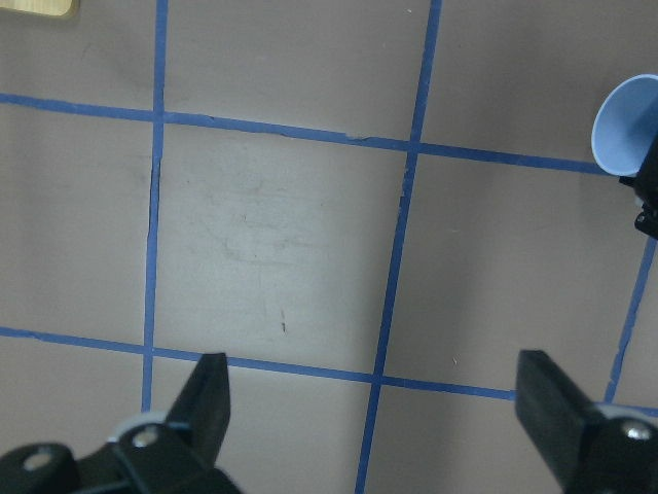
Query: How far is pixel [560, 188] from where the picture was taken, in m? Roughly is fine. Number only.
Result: 0.45
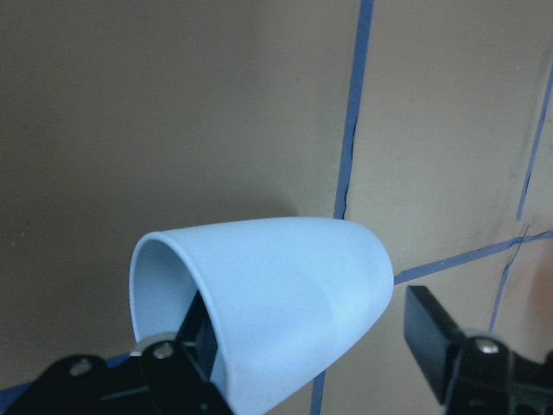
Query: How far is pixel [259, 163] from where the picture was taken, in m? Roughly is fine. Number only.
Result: 0.20
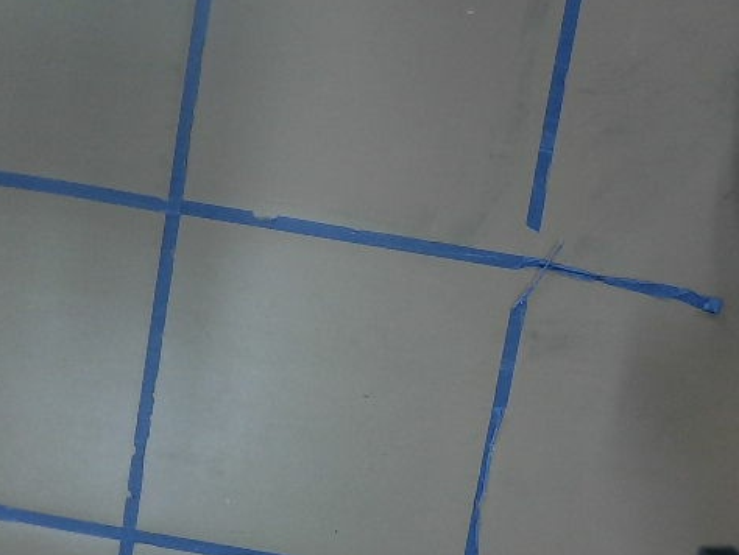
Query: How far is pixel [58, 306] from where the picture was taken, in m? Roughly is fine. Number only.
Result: 0.53
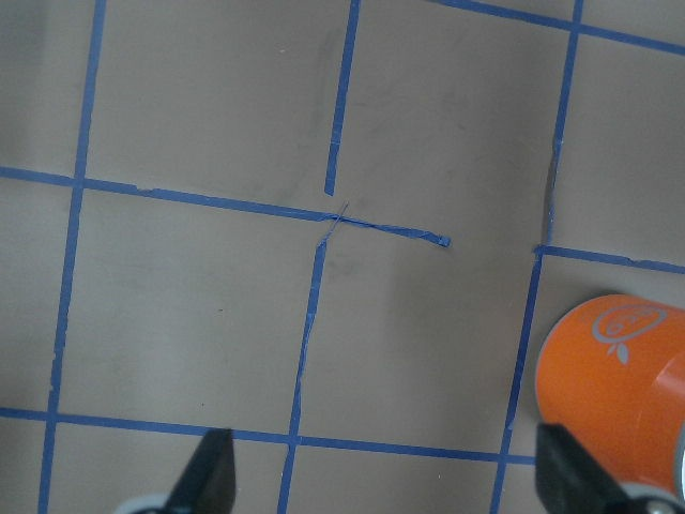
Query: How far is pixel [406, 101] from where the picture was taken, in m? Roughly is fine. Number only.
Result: 0.52
